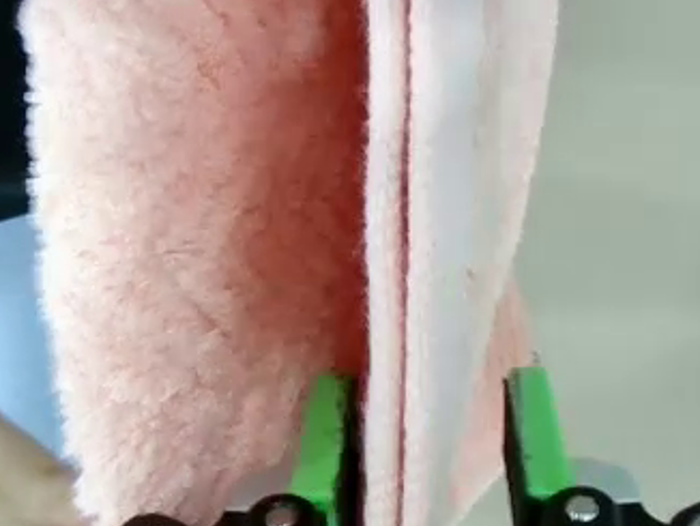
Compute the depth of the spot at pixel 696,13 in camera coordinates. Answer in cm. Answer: 44.1 cm
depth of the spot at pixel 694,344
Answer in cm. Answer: 49.2 cm
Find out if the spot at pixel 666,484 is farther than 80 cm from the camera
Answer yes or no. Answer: no
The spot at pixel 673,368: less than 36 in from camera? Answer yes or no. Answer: yes
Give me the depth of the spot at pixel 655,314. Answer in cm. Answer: 49.7 cm
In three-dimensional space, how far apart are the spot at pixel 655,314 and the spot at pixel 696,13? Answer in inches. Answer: 8.0 in
